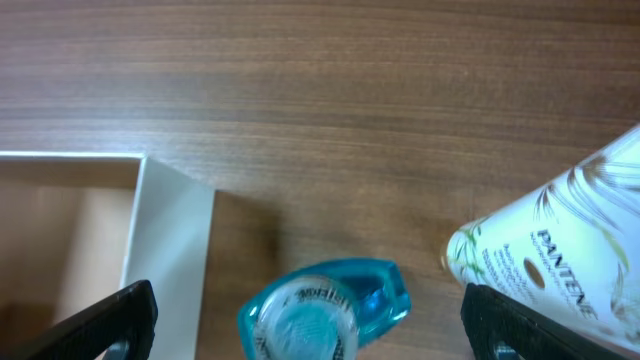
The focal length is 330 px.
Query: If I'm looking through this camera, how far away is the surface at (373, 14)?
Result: 31.9 cm.
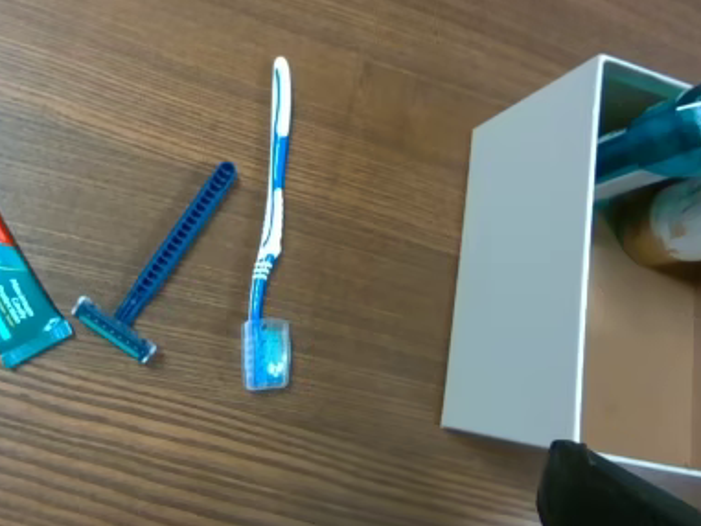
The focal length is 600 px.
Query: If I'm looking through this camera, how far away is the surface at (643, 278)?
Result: 42.5 cm.
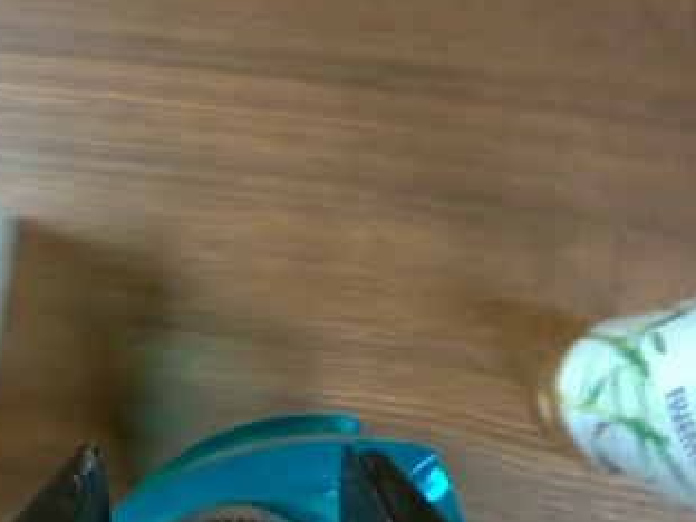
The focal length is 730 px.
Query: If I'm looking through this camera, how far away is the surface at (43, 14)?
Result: 27.4 cm.
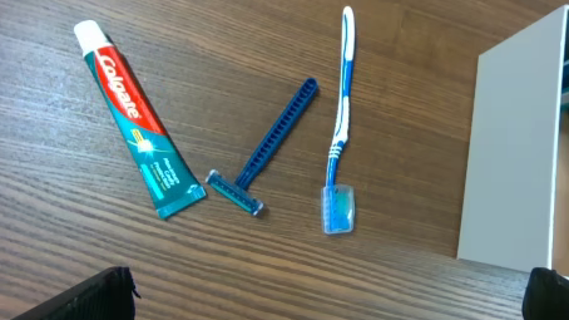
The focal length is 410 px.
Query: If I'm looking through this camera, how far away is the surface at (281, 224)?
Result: 31.0 cm.
